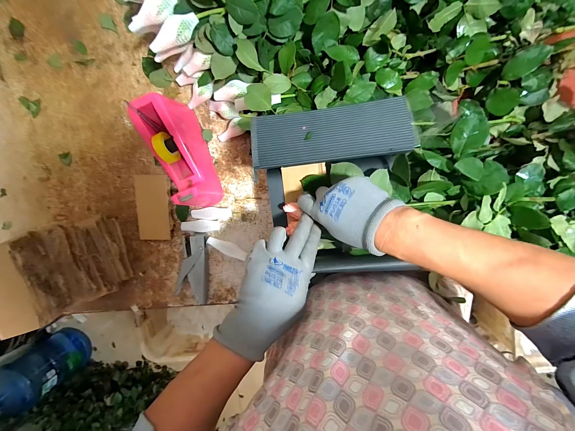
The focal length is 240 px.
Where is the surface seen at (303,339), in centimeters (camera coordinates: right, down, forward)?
(1.8, 13.9, 27.3)

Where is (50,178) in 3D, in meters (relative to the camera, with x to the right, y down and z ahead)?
(-0.523, -0.082, 0.538)

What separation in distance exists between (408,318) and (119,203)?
23.22 inches

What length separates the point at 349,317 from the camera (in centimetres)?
26.7

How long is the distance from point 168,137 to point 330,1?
32.8 centimetres

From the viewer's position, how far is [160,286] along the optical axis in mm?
555

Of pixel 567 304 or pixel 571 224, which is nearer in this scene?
pixel 567 304

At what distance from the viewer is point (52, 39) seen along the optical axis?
0.498 m

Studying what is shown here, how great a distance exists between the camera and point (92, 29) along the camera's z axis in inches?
19.30

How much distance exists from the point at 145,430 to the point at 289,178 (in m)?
0.365

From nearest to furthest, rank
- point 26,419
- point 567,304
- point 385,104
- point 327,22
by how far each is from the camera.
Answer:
point 567,304 → point 385,104 → point 327,22 → point 26,419

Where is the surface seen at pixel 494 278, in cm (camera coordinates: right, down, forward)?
(20.1, 6.1, 23.8)

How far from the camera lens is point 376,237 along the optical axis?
0.289 metres

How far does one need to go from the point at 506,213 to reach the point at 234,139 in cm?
47.7

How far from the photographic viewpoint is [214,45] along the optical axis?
38.3 centimetres

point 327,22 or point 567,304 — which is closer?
point 567,304

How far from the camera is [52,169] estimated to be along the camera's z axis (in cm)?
53.7

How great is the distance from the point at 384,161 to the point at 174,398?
42.2 cm

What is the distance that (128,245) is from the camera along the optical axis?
55.2 cm

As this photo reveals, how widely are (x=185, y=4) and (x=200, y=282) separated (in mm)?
488

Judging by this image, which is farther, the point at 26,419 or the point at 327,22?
the point at 26,419

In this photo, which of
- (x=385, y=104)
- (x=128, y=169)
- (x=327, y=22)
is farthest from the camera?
(x=128, y=169)

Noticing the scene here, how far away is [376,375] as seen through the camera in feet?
0.657
